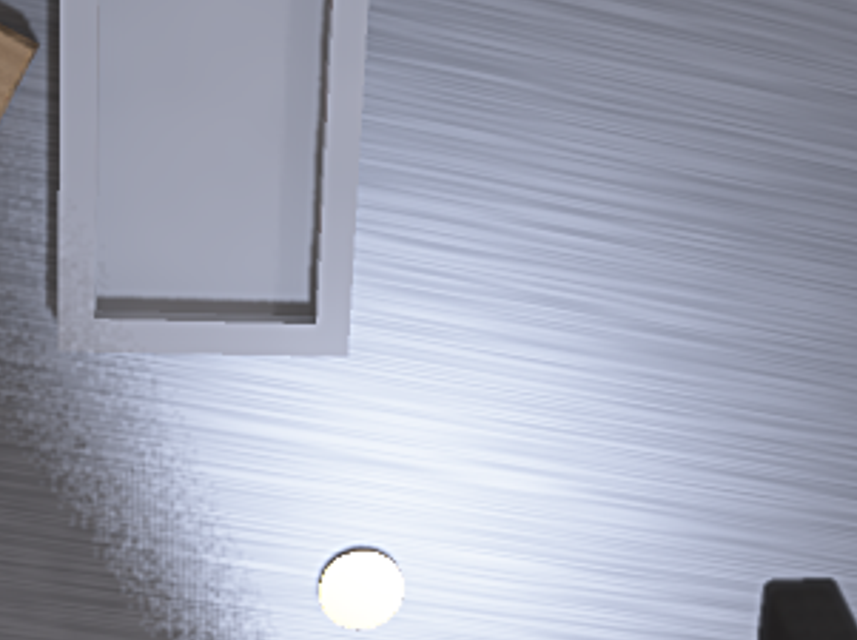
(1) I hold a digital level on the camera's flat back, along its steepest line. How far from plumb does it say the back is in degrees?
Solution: 72
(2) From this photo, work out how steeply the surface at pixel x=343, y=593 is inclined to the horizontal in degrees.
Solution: 0
